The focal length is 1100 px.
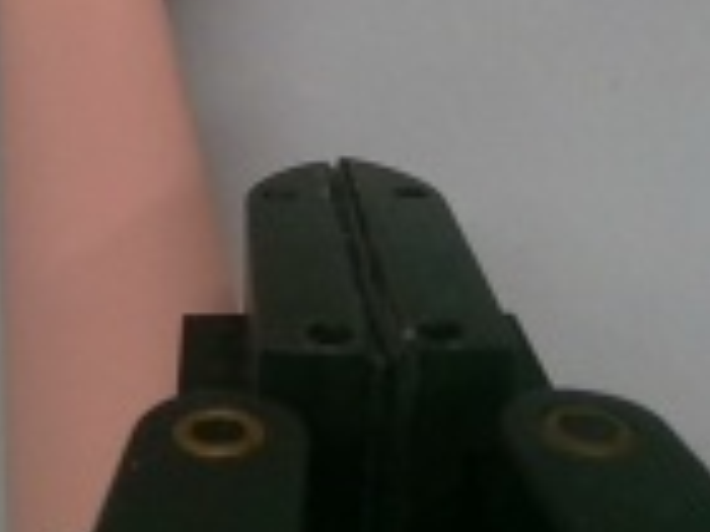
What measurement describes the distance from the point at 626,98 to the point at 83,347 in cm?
8.2

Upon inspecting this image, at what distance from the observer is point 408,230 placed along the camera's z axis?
0.297ft

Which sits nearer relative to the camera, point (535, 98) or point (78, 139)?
point (78, 139)

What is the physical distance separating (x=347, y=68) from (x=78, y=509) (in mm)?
74

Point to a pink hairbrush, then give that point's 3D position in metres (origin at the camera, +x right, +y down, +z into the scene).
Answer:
(88, 93), at (-0.028, -0.018, 0.113)

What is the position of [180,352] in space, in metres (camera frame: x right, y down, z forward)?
(-0.014, 0.007, 0.088)

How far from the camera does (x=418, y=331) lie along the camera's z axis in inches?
3.05

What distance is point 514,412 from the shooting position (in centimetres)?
7.4

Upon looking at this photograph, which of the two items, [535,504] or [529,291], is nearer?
[535,504]

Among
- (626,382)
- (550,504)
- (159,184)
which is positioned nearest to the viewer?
(550,504)

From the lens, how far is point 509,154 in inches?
5.53

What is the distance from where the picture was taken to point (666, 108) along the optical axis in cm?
14.3

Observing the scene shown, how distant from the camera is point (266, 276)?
83 mm

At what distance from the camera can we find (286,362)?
7.5 cm

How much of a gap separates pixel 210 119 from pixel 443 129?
0.098 ft

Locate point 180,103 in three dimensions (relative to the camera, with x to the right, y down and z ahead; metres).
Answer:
(-0.019, -0.017, 0.116)

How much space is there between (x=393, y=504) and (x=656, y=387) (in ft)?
0.212

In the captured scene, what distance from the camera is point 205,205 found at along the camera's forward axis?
109mm
